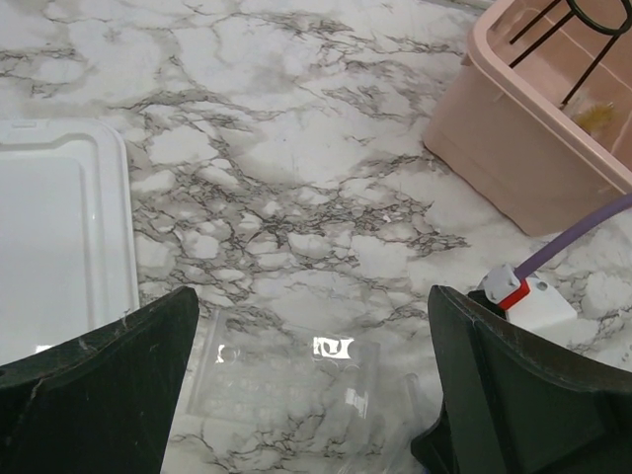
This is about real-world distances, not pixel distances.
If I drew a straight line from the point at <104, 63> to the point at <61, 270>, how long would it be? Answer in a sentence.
Going straight from the point at <104, 63> to the point at <61, 270> covers 0.203 metres.
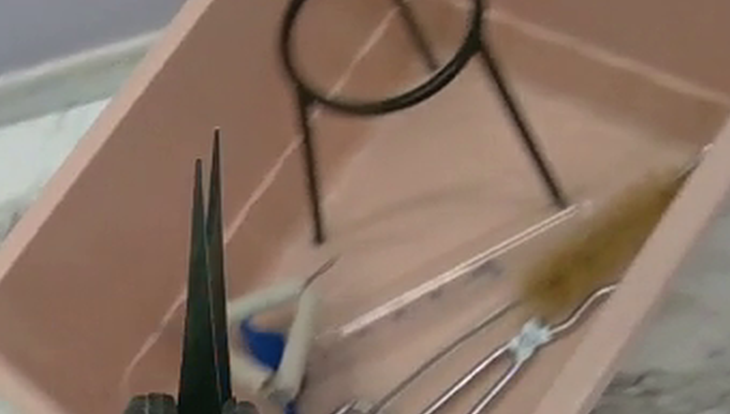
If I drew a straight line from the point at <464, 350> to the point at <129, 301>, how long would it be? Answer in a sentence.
Going straight from the point at <464, 350> to the point at <129, 301> covers 0.154 metres.
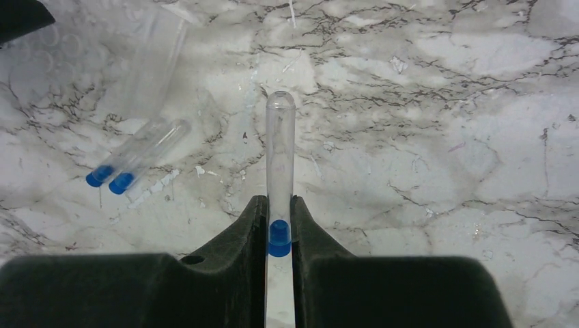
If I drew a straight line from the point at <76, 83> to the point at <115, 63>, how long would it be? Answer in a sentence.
Going straight from the point at <76, 83> to the point at <115, 63> covers 0.040 metres.
